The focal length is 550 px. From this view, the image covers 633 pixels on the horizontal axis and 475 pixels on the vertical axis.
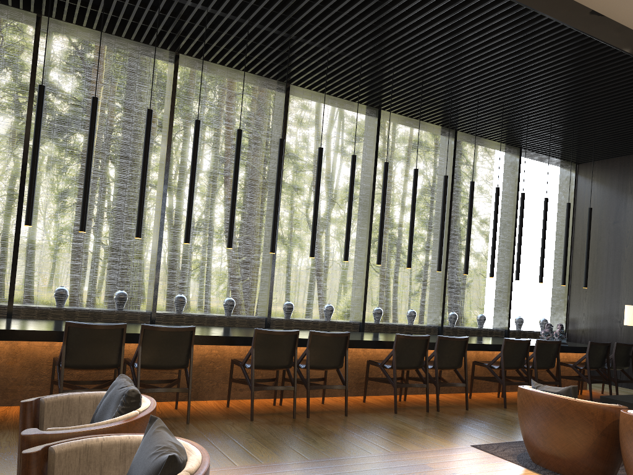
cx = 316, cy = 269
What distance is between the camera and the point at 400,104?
7753 mm

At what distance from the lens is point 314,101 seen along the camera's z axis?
7604 mm

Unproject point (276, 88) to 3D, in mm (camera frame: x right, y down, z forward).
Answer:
(-549, -2493, 7532)

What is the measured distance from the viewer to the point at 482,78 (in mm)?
6648

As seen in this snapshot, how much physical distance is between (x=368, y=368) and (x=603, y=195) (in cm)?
625

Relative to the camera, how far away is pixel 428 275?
339 inches

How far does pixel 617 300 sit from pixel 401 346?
5475 mm

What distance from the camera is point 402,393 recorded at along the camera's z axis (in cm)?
680

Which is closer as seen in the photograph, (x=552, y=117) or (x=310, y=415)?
(x=310, y=415)

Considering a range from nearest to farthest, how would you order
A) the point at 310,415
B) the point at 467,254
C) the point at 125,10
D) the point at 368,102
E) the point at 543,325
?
1. the point at 310,415
2. the point at 125,10
3. the point at 467,254
4. the point at 368,102
5. the point at 543,325

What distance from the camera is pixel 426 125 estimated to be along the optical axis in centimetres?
860

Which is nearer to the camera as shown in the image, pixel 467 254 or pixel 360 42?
pixel 360 42

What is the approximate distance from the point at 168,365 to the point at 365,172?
465 centimetres

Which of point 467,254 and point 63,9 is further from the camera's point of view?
point 467,254

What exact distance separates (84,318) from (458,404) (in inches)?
175

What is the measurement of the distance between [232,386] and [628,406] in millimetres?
3649

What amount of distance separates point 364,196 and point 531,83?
2.64 meters

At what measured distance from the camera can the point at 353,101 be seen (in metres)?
7.81

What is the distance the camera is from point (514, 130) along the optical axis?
853cm

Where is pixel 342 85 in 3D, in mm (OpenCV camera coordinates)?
(345, -2474, 7349)

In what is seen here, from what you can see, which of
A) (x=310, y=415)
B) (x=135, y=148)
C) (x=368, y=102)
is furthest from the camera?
(x=135, y=148)

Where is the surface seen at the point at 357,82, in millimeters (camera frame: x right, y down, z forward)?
(541, -2465, 7204)

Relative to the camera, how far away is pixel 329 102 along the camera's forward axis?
26.0 feet
